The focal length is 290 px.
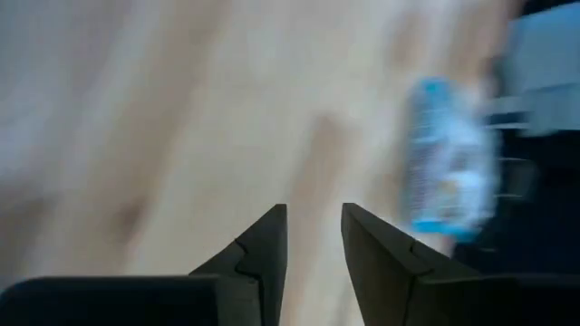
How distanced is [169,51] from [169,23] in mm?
16

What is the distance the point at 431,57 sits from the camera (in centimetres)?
28.5

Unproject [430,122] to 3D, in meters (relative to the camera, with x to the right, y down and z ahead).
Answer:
(0.129, -0.041, 0.274)

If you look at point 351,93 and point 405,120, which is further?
point 405,120

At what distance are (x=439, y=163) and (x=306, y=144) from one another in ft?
0.42

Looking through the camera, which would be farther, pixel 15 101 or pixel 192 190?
pixel 192 190

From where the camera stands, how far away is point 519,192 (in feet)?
1.05

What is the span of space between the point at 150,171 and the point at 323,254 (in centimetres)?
14.6

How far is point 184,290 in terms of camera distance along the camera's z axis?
0.04 metres

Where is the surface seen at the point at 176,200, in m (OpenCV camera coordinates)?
(-0.071, 0.021, 0.180)

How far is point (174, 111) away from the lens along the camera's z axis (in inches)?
6.88

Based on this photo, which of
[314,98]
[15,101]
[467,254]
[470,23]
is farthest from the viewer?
[467,254]

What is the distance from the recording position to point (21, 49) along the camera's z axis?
13.9 centimetres

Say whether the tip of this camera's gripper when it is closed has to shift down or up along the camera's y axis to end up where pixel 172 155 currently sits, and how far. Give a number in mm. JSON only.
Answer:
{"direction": "up", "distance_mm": 25}

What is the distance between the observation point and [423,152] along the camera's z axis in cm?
27.2

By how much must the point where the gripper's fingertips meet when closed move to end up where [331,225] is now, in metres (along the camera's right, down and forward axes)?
(0.022, 0.030, 0.132)

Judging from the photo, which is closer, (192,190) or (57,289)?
(57,289)

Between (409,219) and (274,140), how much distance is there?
167 mm

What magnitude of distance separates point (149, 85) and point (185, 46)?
3.2 cm

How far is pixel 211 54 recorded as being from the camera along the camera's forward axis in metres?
0.18

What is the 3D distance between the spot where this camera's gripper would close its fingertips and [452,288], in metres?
0.07

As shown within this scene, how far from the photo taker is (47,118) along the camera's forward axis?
0.478 ft

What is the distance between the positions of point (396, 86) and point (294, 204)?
0.14 metres

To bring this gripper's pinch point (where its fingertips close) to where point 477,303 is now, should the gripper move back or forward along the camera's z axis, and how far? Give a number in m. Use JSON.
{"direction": "back", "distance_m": 0.068}

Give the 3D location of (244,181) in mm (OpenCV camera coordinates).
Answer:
(-32, 11, 201)

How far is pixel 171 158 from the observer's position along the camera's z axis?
0.578ft

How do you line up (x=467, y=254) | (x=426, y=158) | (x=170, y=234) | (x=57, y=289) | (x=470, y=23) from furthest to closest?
(x=467, y=254), (x=470, y=23), (x=426, y=158), (x=170, y=234), (x=57, y=289)
